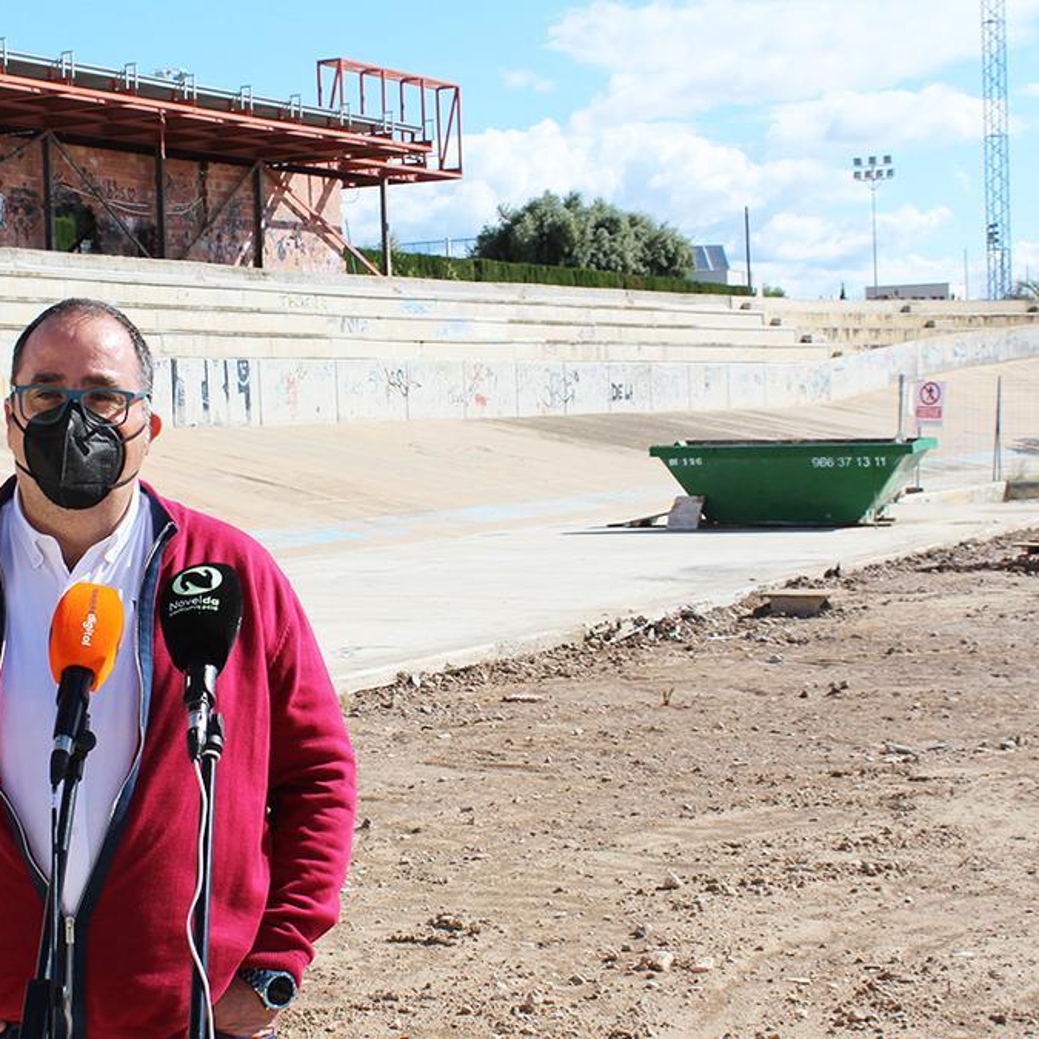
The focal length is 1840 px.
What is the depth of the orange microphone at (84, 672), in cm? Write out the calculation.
Edge pixels: (97, 582), (55, 786)
Physical size across the view: about 29.2 cm
Size in pixels = sqrt((97 - 55)^2 + (786 - 582)^2) = 208 px
Depth = focal length * physical size / size in pixels = 1840 * 29.2 / 208 = 258.3 cm
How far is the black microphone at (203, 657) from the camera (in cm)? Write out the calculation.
Edge pixels: (200, 563), (200, 760)
Physical size across the view: about 28.9 cm
Size in pixels = 760 - 563 = 197 px
Depth = focal length * physical size / size in pixels = 1840 * 28.9 / 197 = 269.9 cm
